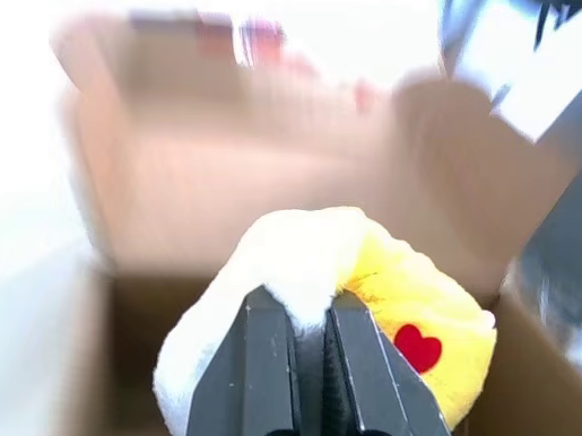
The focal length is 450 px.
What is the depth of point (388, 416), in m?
0.059
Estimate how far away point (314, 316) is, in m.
0.077
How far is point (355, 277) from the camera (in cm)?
10.4
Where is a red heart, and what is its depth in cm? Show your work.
Pixel: (418, 349)
Endpoints: (400, 328), (435, 363)
Span in the image = √((435 − 400)² + (363 − 328)²) = 49 px
Actual span ≈ 1.2 cm
Depth = focal length × actual span ÷ span in the image = 450 × 1.2 ÷ 49 = 11.0 cm
